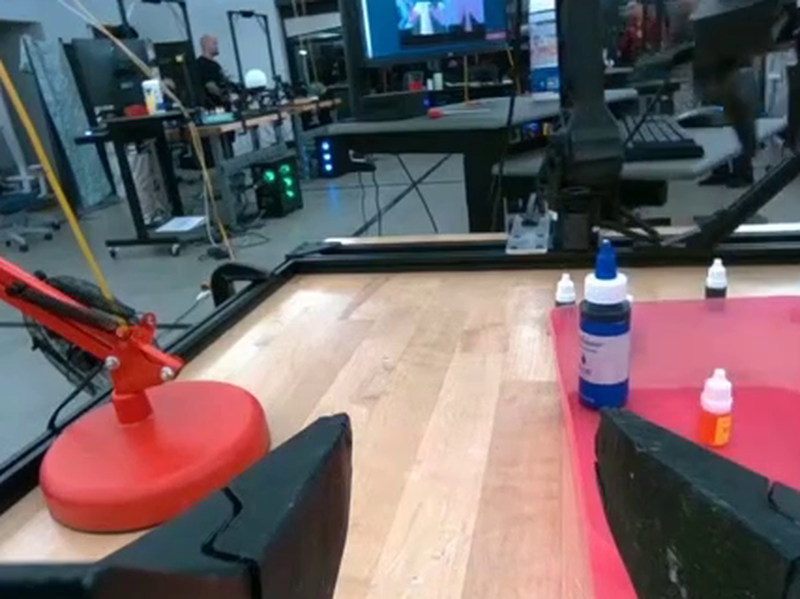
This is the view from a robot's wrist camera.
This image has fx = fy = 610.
The side-to-side move that centers the gripper on the blue bottle at (606, 330) is 12 cm right.
Only counting the approach direction, the blue bottle at (606, 330) is forward of the fingertip plane by 29 cm.
